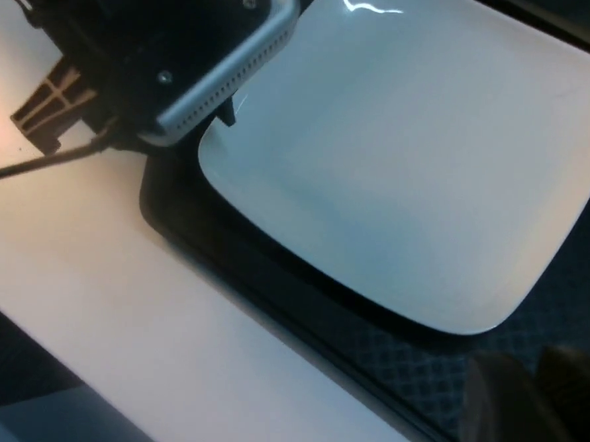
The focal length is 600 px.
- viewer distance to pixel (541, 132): 17 in
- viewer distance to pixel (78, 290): 16 in
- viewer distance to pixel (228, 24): 10 in
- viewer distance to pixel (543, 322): 15 in
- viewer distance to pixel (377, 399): 15 in
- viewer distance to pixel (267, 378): 15 in
